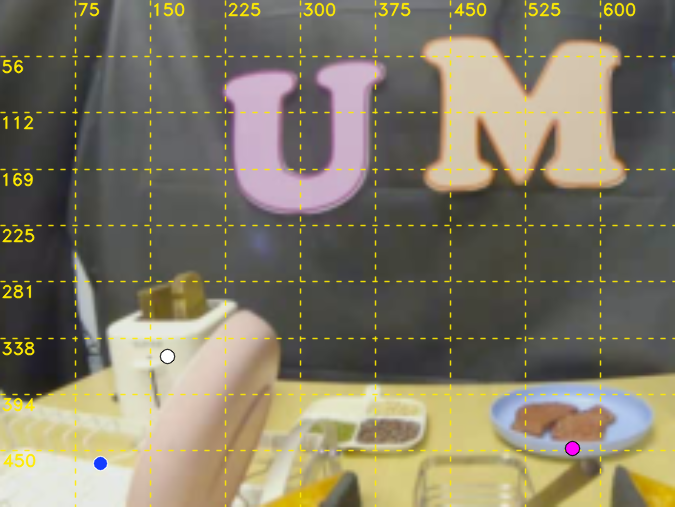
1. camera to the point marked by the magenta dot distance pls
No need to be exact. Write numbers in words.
Nineteen inches.
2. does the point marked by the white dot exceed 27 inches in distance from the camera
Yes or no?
No.
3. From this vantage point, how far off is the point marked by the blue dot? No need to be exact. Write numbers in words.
Twenty inches.
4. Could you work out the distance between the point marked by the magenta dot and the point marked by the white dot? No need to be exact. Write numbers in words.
Seventeen inches.
